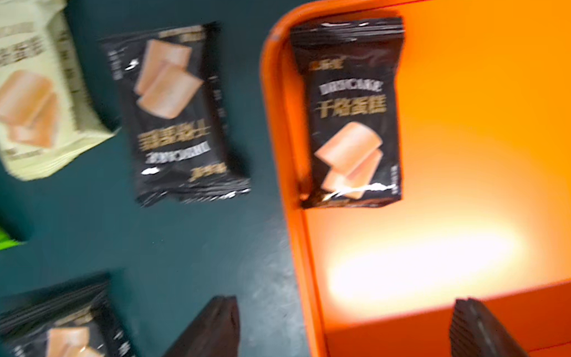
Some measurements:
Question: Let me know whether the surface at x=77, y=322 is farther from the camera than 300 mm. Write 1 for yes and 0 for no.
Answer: 0

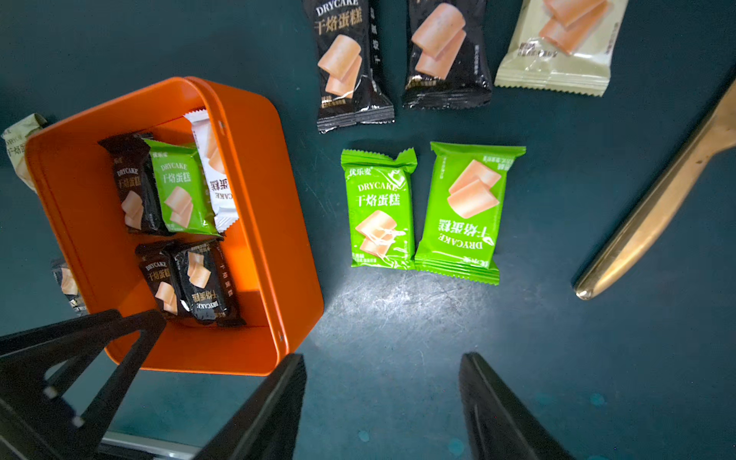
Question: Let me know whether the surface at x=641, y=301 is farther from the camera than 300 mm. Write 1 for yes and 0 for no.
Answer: 0

